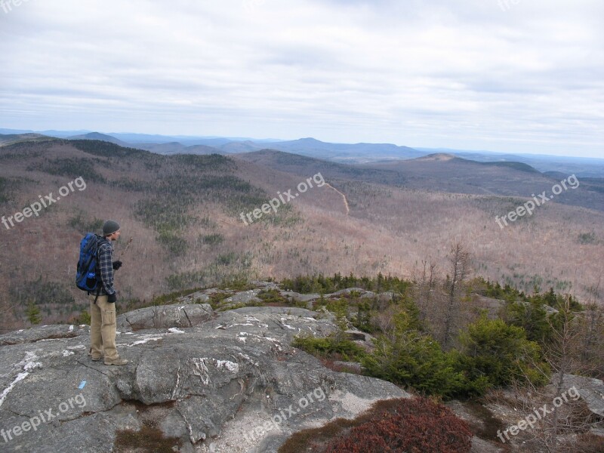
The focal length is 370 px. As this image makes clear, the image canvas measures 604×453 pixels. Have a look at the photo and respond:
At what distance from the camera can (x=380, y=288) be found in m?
61.1

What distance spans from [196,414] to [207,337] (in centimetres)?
485

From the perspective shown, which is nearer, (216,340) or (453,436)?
(453,436)

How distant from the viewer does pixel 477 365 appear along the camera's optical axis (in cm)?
1631

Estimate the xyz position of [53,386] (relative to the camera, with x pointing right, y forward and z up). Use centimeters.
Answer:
(-678, 1003, -435)

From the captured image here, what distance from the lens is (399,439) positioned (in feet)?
31.6

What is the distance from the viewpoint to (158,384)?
425 inches

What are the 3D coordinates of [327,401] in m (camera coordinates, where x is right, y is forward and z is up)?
(0.86, 12.52, -5.95)

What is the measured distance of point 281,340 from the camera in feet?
57.8

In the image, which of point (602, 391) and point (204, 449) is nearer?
point (204, 449)

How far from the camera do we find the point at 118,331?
1711 centimetres

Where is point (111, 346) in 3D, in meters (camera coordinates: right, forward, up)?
(-5.65, 10.90, -3.57)

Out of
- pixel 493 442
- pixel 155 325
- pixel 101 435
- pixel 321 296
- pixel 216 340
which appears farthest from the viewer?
pixel 321 296

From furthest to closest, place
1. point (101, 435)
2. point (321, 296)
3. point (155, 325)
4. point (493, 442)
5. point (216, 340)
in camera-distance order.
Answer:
1. point (321, 296)
2. point (155, 325)
3. point (216, 340)
4. point (493, 442)
5. point (101, 435)

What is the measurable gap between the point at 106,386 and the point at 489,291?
55.1 m

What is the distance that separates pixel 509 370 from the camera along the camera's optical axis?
16.0 metres

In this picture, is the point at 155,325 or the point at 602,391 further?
the point at 155,325

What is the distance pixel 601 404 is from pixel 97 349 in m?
18.5

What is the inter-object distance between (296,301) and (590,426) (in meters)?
34.0

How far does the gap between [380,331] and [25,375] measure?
25.3 metres

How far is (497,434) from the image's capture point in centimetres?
1252

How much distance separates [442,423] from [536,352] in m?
10.7

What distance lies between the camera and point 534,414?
11.4m
